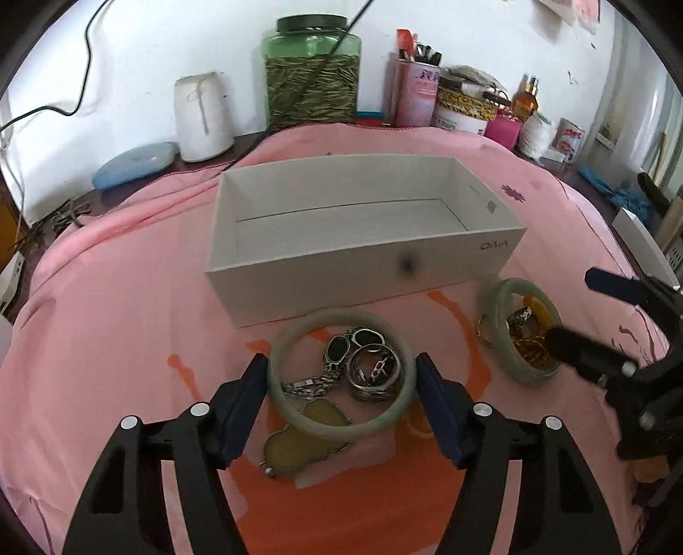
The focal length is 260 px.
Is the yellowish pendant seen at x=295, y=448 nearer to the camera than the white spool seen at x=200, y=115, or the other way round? the yellowish pendant
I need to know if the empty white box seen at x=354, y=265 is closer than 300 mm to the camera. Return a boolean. true
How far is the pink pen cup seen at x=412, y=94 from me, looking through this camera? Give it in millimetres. 286 mm
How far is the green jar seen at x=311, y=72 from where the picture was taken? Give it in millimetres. 216 mm
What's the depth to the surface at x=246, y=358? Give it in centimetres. 12.7 cm
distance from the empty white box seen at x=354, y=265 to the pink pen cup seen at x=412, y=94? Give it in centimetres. 32.7 cm
